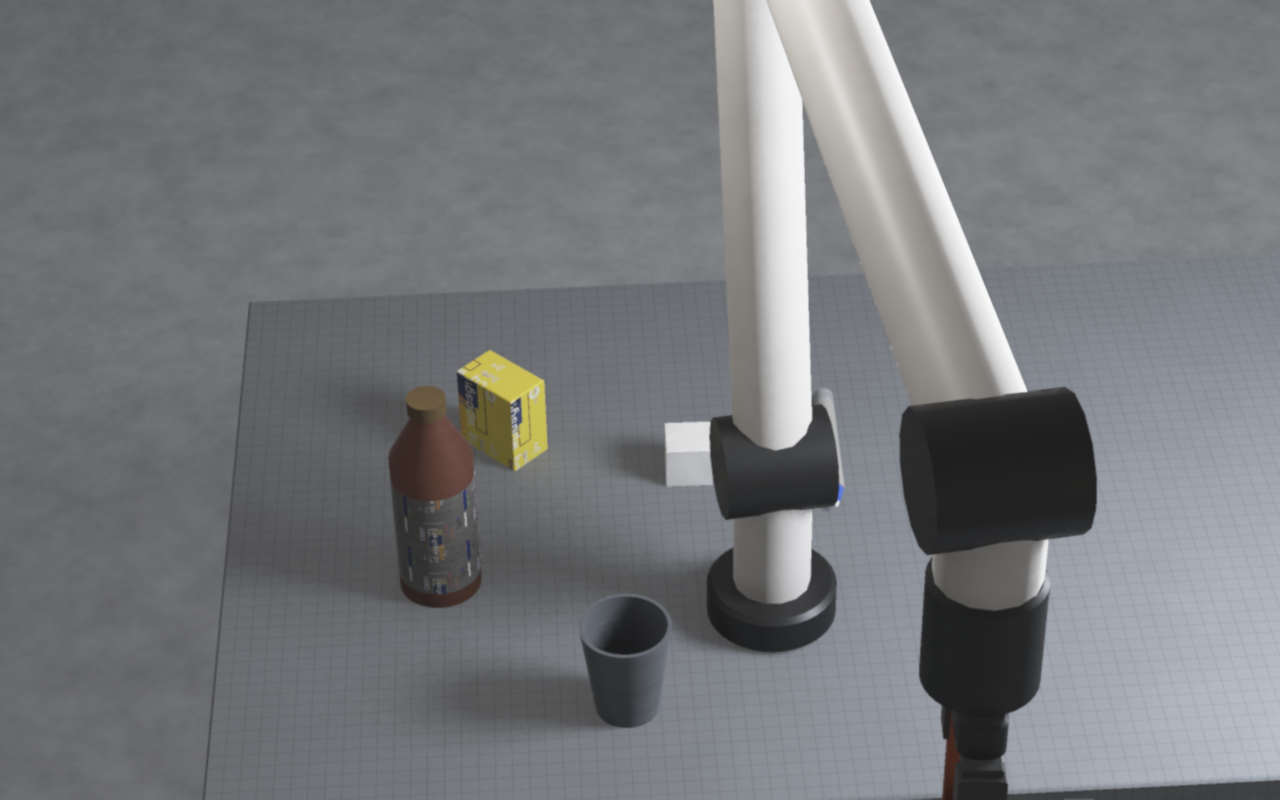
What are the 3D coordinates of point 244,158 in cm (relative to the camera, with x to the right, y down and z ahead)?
(-56.2, -34.3, 395.8)

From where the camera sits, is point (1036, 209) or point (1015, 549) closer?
point (1015, 549)

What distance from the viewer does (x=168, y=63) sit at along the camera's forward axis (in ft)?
13.659

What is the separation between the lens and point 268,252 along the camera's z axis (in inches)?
148.65

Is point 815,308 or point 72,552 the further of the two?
point 72,552

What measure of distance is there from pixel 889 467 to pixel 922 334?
851mm

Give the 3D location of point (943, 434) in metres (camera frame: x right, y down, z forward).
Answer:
(0.154, 0.017, 1.411)

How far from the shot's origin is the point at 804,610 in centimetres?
214.5

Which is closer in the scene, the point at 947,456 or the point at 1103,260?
the point at 947,456

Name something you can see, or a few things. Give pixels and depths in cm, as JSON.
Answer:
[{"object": "block", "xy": [687, 454], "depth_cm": 229.6}, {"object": "cup", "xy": [626, 656], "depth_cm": 203.9}]

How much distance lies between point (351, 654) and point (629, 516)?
26.8cm

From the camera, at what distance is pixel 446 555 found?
85.54 inches

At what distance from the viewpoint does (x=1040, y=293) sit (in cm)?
252.0

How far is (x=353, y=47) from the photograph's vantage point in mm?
4190

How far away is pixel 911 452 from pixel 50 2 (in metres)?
3.118

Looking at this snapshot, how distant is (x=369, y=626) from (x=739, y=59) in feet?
1.849

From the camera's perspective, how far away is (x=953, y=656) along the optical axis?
148.7 cm

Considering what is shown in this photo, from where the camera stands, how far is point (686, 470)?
7.568 feet
